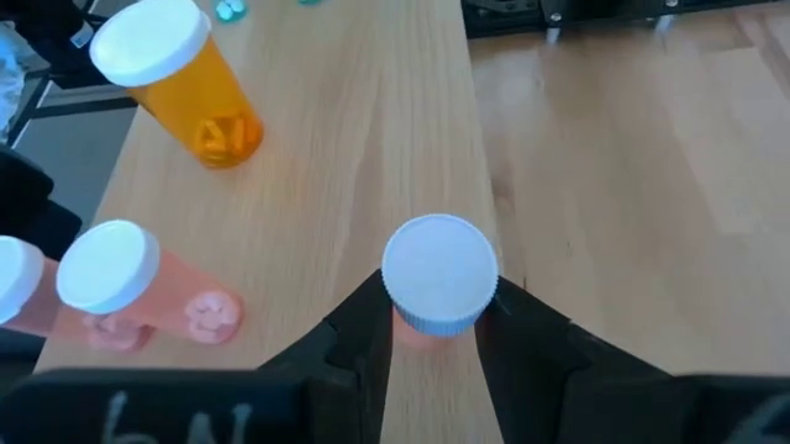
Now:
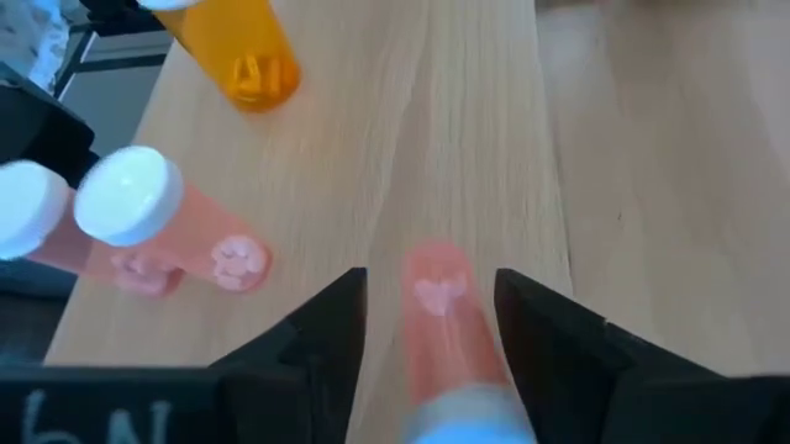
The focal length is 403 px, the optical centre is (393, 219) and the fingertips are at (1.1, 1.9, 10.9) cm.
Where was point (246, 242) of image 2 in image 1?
[218, 296]
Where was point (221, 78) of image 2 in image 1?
[187, 139]
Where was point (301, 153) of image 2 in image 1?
[266, 206]
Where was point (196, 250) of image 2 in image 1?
[169, 308]
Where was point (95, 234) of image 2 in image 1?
[78, 305]
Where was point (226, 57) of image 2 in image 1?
[191, 120]
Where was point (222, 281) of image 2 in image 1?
[197, 335]
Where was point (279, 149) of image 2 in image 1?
[245, 203]
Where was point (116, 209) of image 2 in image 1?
[98, 280]
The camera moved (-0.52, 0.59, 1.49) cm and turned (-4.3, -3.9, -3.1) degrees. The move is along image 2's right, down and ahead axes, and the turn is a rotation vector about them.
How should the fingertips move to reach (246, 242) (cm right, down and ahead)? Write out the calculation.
In image 1: (218, 296)
Lens distortion: small
Corrected for the turn = (218, 296) rotated by (4.3, 3.9, 3.1) degrees = (248, 255)
Disparity in y = 255 - 242 = 13 px
Pixels from centre = 255 - 219 = 36 px
Depth = (focal length × move down - pixels from centre × move ahead) / disparity = (403 × 0.59 - 36 × 1.49) / 13 = (237.77 - 53.64) / 13 = 184.13 / 13 = 14.2 cm
Right of the camera = (x - centre x) × depth / focal length = (246 - 393) × 14.2 / 403 = -5.2 cm
Down from the camera = (y - centre y) × depth / focal length = (242 - 219) × 14.2 / 403 = 0.8 cm
Offset = (right, down, depth) - fingertips = (-5.2, 0.8, 14.2) - (1.1, 1.9, 10.9) = (-6.3, -1.1, 3.3) cm
Between the fingers? no
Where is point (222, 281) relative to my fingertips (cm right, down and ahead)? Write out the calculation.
In image 1: (197, 335)
Lens distortion: small
Corrected for the turn = (197, 335) rotated by (4.3, 3.9, 3.1) degrees = (228, 290)
Disparity in y = 290 - 281 = 9 px, too small to triangulate
Estimated depth ≈ 13.7 cm
Right of the camera = (x - centre x) × depth / focal length = (222 - 393) × 13.7 / 403 = -5.8 cm
Down from the camera = (y - centre y) × depth / focal length = (281 - 219) × 13.7 / 403 = 2.1 cm
Offset = (right, down, depth) - fingertips = (-5.8, 2.1, 13.7) - (1.1, 1.9, 10.9) = (-6.9, 0.2, 2.8) cm
Between the fingers? no
